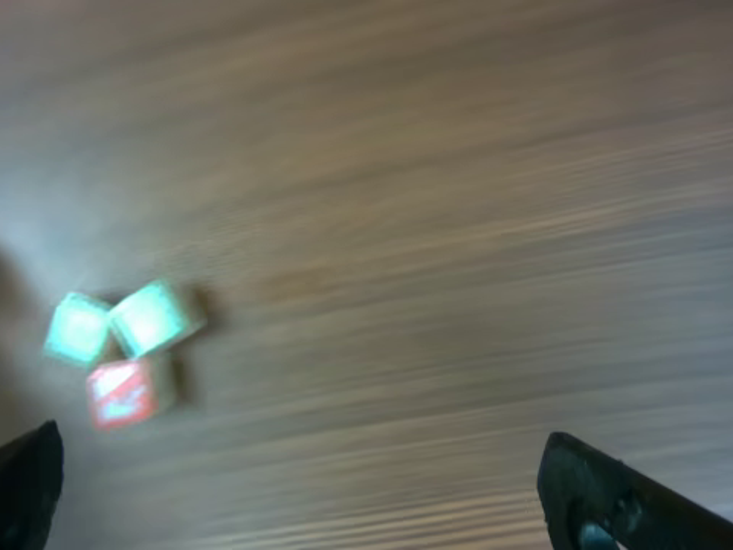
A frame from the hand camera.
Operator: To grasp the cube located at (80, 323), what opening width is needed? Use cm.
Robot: 3.1
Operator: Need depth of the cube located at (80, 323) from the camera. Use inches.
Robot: 10.1
